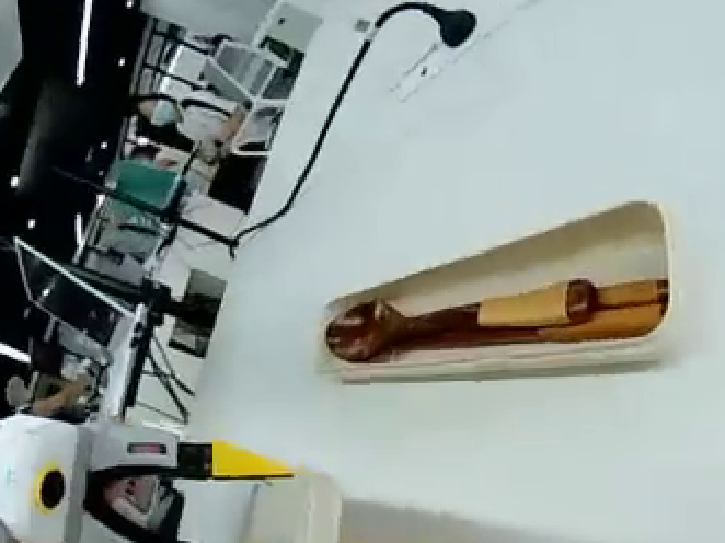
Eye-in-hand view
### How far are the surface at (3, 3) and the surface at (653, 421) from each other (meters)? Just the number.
3.772

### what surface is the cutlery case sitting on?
white tabletop

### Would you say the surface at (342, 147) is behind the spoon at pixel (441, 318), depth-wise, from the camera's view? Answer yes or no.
yes

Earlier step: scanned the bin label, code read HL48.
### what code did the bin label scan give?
HL48

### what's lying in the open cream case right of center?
brown spoon and another utensil

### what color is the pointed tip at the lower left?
yellow

